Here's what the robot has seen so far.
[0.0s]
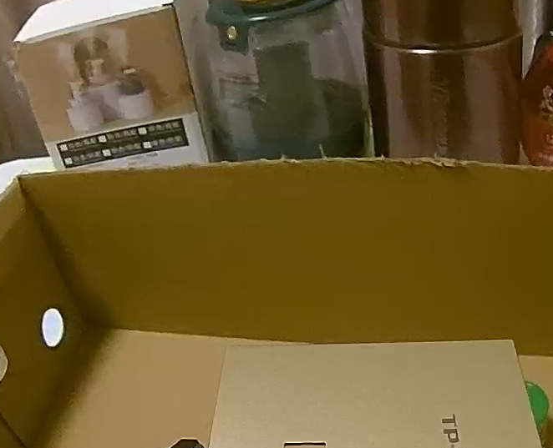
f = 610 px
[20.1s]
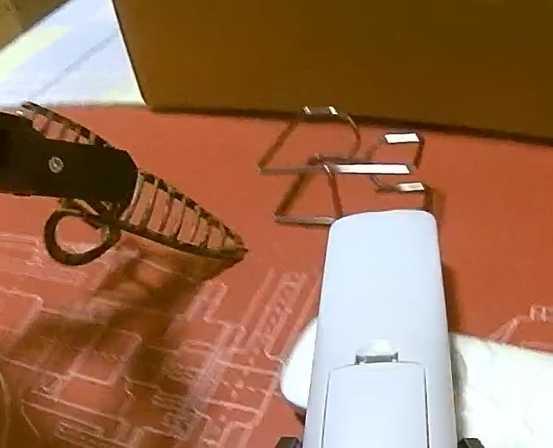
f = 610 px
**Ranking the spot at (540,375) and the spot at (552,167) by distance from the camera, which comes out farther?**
spot at (552,167)

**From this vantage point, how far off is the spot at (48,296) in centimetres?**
26.6

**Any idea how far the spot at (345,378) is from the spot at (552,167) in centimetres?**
19.0

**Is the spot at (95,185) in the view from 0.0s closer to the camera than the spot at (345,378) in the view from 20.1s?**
No.

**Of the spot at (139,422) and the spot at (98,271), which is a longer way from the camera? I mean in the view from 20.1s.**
spot at (98,271)

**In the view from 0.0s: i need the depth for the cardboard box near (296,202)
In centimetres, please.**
31.5

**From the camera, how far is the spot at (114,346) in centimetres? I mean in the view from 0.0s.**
40.9

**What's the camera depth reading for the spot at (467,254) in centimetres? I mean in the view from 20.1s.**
23.8

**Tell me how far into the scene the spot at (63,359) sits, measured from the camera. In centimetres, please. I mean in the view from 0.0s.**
39.6

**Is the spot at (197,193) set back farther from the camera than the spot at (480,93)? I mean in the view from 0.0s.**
No.

